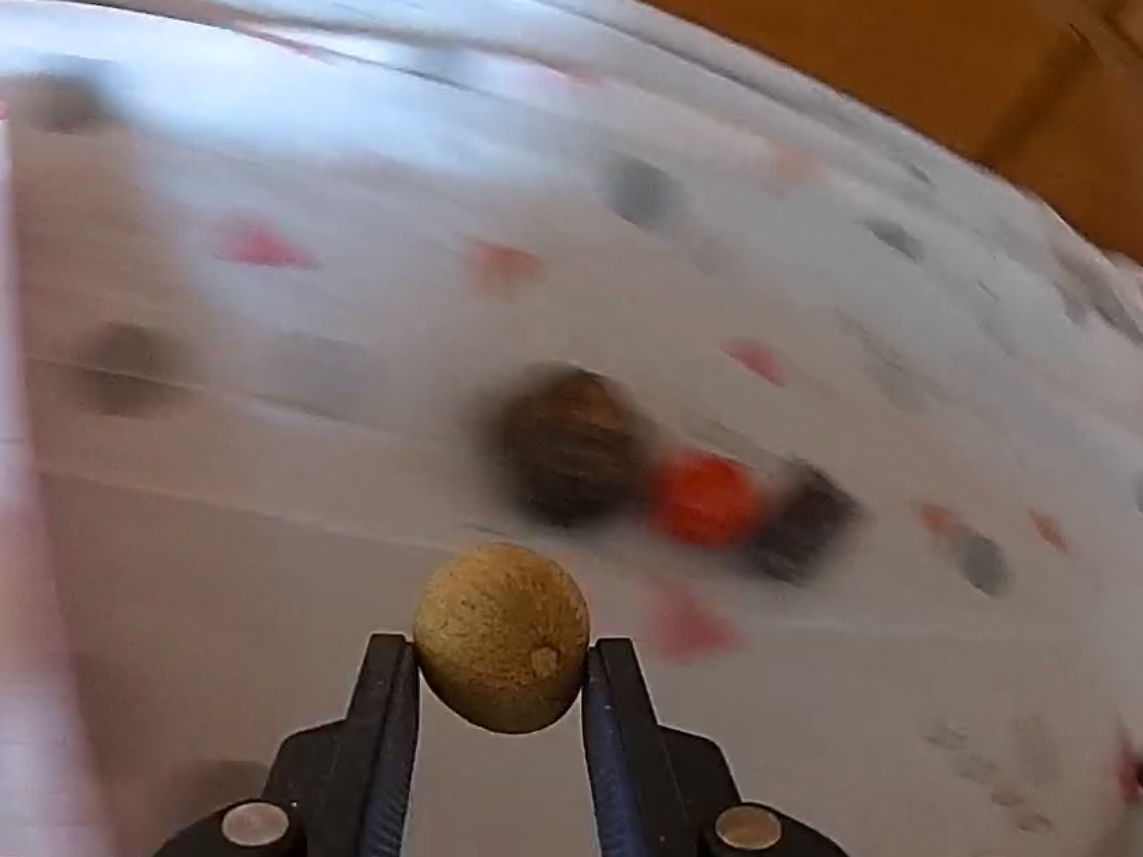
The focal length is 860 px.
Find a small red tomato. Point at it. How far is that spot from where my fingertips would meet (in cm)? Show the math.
Where the fingertips would meet: pixel (494, 659), depth ~ 13.1 cm
Small red tomato: pixel (707, 500), depth ~ 23.7 cm
Forward = object depth - fingertip depth = 23.7 - 13.1 = 10.6 cm
Right of the fingertips ~ 6.0 cm
Down from the fingertips ~ -1.7 cm
Total distance = sqrt(forward**2 + right**2 + down**2) = sqrt(10.6**2 + 6.0**2 + (-1.7)**2) = 12.3 cm
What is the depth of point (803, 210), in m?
0.36
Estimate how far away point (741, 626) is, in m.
0.24
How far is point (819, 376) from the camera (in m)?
0.32
